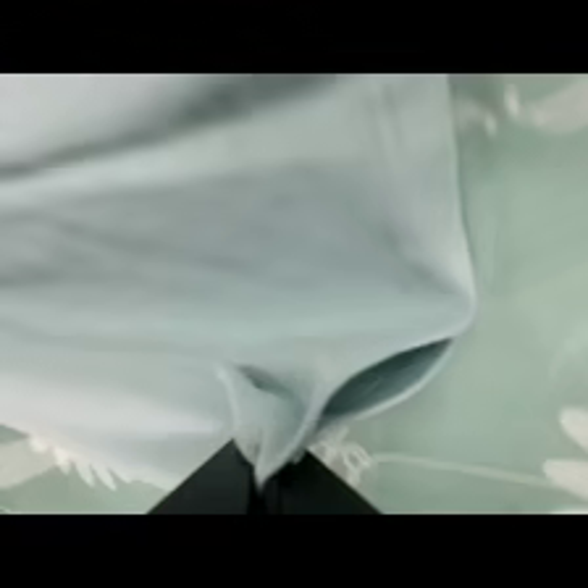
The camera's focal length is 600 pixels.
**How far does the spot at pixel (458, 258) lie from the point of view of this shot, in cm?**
19.9 cm from the camera.

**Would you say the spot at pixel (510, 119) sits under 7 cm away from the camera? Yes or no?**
No.

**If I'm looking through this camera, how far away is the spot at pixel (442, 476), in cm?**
Around 24.7 cm.

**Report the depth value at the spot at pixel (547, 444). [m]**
About 0.215 m.

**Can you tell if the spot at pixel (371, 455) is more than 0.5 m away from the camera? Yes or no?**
No.

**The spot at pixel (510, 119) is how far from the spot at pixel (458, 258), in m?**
0.046 m or so.

